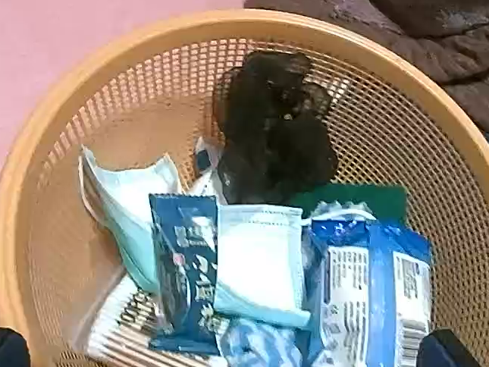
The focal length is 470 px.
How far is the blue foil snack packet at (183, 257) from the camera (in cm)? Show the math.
Actual span ≈ 7.7 cm
Opposite edges: (183, 351), (184, 195)
Span in the image = √((184 − 183)² + (351 − 195)²) = 156 px
Depth = focal length × actual span / span in the image = 470 × 7.7 / 156 = 23.2 cm
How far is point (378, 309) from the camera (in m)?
0.216
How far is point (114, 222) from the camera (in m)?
0.234
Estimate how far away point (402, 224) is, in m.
0.285
